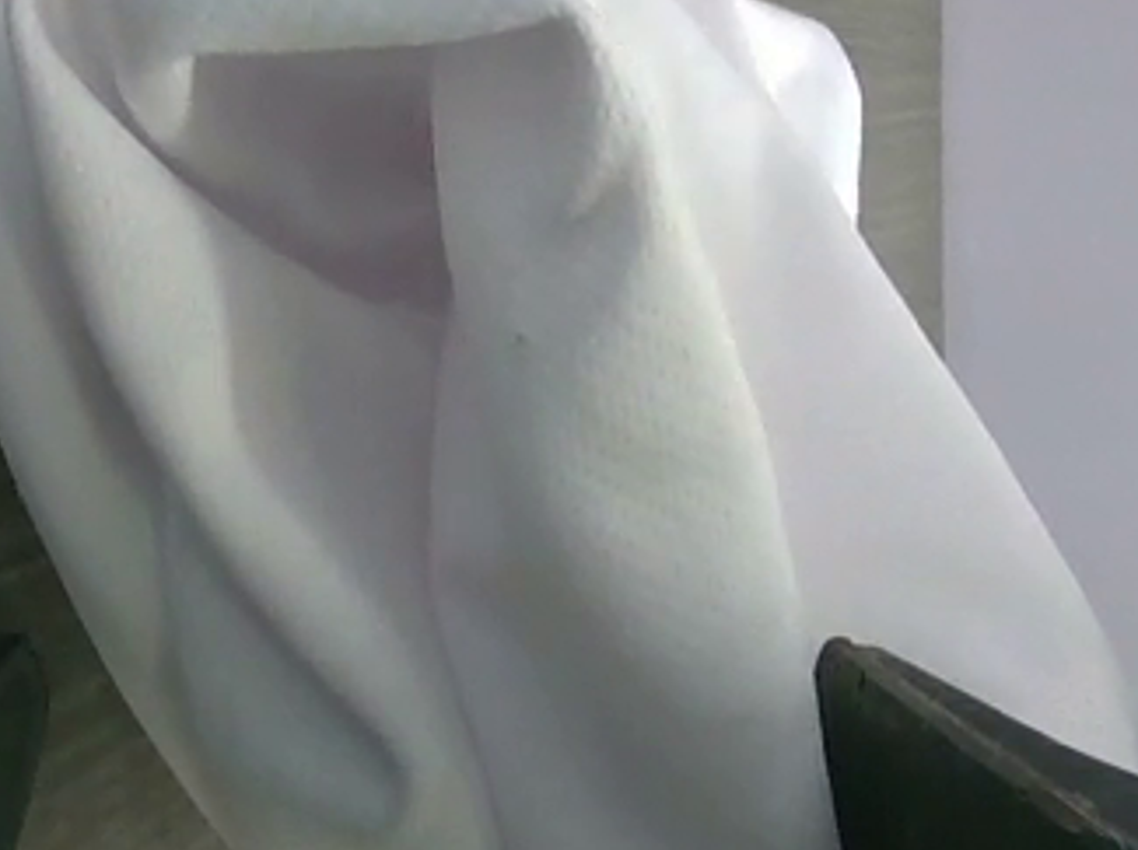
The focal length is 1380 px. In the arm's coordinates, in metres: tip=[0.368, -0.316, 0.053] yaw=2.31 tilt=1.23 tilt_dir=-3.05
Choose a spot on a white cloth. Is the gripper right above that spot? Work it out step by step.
White cloth: at (467, 397)
Where the gripper would land: (118, 643)
Error right in the image ~ -0.016 m (measured parallel to the ground, though from here the point appears right of the landing spot)
Error up in the image ~ 0.028 m
Image right, in the arm's axes = (cos(yaw), sin(yaw)) = (cos(2.31), sin(2.31)) = (-0.674, 0.739)
Image up, in the arm's axes = (-sin(yaw), cos(yaw)) = (-0.739, -0.674)
Move = error right * image right + error up * image up = -0.016 * (-0.674, 0.739) + 0.028 * (-0.739, -0.674) = (-0.010, -0.031) m
Goal = tip + move = (0.368, -0.316) + (-0.010, -0.031) = (0.358, -0.347) m
Length of the move = sqrt((-0.010)**2 + (-0.031)**2) = 0.033 m
Lined up (within 0.02 m)? 0.033 >= 0.02, so no
